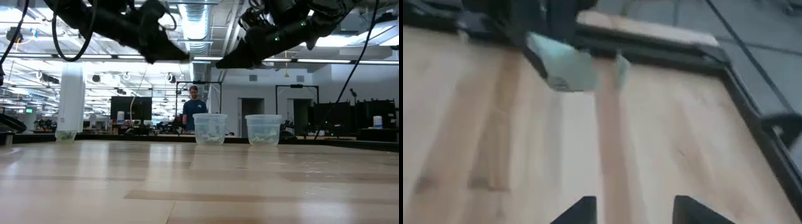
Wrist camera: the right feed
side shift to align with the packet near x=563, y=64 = 2.6 cm left
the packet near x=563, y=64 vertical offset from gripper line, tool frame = 3.7 cm up
